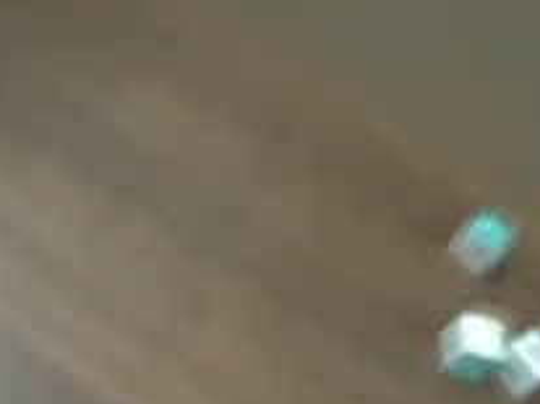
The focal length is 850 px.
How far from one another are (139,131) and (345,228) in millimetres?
159

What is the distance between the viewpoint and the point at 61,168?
0.541 metres

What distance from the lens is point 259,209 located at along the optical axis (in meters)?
0.581

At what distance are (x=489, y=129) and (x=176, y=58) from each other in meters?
0.265

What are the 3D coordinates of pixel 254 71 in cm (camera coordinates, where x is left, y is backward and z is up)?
(1.2, -68.3, 10.5)

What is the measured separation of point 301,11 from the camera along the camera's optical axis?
722 millimetres

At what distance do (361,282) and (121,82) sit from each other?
22.4 cm

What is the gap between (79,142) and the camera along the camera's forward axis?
22.05 inches

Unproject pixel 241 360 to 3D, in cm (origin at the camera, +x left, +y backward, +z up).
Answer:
(1.7, -49.4, -9.3)

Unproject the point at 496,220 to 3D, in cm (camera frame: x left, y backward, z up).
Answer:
(-16.9, -63.0, -1.4)

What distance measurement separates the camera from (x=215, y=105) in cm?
63.6

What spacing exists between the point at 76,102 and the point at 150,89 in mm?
60

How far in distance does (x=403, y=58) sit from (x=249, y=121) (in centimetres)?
15.4

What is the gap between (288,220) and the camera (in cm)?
58.5

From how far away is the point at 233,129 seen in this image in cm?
62.8

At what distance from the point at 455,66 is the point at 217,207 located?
24.8 cm

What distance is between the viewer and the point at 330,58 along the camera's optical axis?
732 millimetres

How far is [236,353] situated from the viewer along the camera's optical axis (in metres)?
0.498
